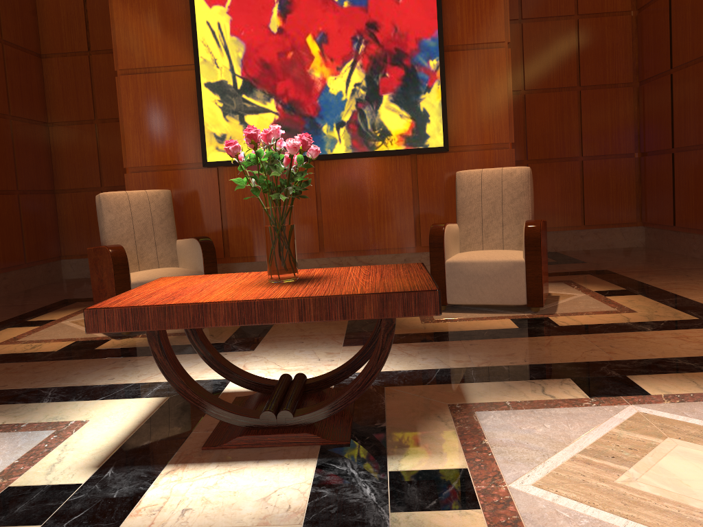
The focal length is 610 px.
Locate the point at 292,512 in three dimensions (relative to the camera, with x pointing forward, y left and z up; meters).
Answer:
(1.66, 0.16, -0.75)

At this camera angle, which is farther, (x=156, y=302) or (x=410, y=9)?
(x=410, y=9)

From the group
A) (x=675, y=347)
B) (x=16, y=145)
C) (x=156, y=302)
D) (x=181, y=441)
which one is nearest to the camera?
(x=156, y=302)

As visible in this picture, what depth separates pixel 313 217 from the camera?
16.5 ft

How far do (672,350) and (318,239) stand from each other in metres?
2.84

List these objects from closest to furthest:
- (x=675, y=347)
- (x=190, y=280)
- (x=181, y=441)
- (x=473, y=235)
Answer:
(x=181, y=441)
(x=190, y=280)
(x=675, y=347)
(x=473, y=235)

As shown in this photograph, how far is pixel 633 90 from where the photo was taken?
6.94 meters

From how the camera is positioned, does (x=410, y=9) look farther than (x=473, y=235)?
Yes

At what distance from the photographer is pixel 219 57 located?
4.88 metres

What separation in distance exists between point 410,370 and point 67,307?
3.71 m

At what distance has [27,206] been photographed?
6741mm

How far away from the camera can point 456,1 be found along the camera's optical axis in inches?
190

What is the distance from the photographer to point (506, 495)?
1.68 metres

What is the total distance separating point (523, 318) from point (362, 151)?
189 centimetres

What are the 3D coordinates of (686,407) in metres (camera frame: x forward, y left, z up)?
(2.22, -1.22, -0.62)

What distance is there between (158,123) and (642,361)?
3.97 meters

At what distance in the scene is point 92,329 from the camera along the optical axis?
1992 millimetres

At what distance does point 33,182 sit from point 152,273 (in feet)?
11.8

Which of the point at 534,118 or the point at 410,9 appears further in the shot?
the point at 534,118

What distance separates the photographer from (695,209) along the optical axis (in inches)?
230

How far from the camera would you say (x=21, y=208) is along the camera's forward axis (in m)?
6.62

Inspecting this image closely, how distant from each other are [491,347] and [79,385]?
81.9 inches

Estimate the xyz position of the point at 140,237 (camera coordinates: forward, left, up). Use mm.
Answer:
(4466, 1550, 10)
